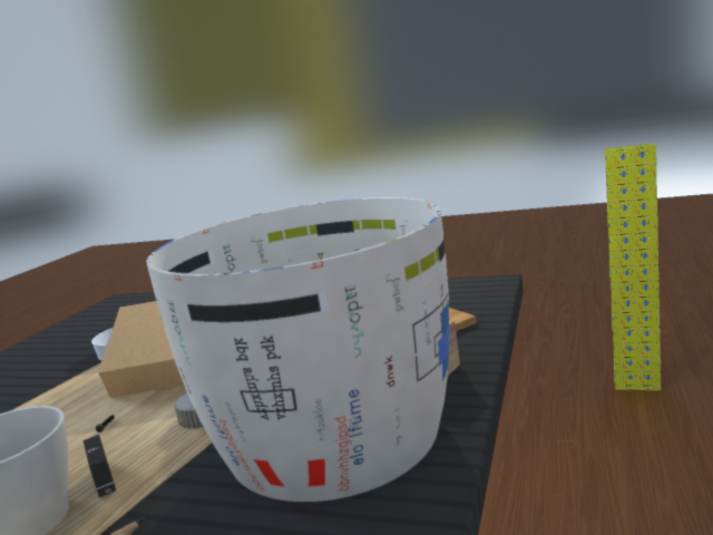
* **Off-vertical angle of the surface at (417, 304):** 2 degrees
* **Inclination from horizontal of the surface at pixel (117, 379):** 72 degrees
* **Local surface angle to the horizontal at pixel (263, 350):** 88 degrees
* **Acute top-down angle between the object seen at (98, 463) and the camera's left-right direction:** 60 degrees
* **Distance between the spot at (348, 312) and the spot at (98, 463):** 248 millimeters
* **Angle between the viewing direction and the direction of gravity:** 74 degrees
